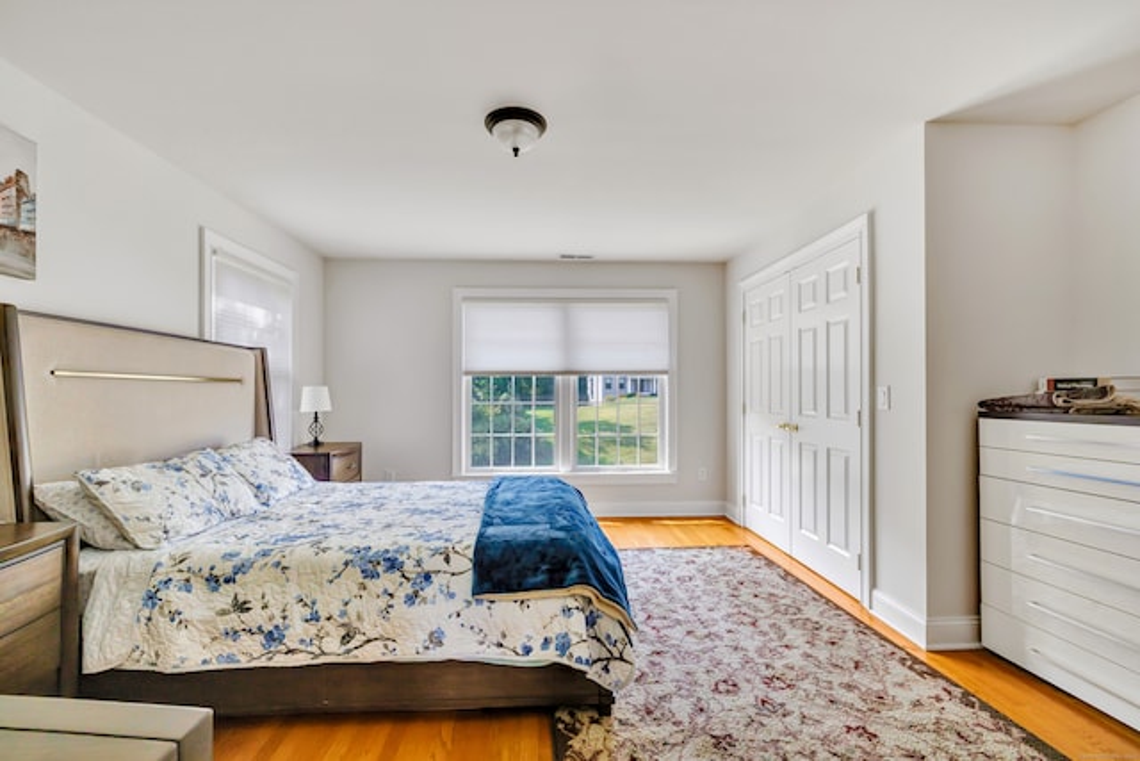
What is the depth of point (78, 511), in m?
2.078
